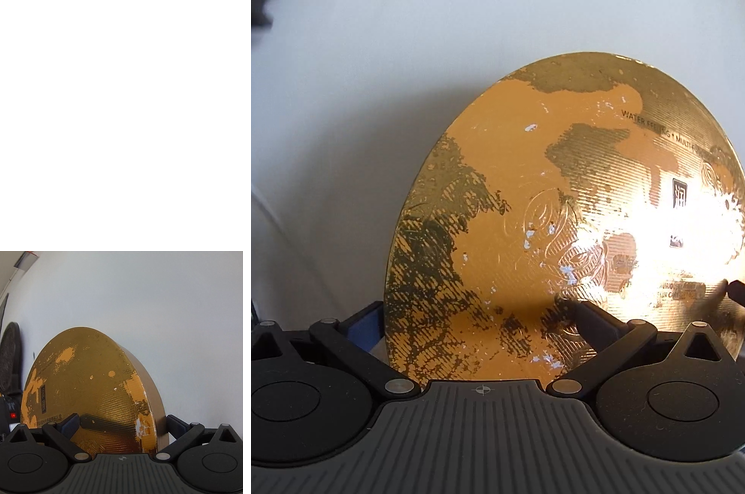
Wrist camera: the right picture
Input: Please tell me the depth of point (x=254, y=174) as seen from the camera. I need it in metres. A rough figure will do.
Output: Around 0.19 metres.
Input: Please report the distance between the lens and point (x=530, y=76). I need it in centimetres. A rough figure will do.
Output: Around 11 centimetres.
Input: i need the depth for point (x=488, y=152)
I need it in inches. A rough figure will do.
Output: Around 4 inches.
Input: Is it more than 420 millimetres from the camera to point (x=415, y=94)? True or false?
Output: False.
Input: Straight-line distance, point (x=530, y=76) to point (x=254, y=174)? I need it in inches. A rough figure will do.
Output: Around 10 inches.
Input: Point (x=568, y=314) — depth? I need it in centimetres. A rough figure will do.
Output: Around 14 centimetres.
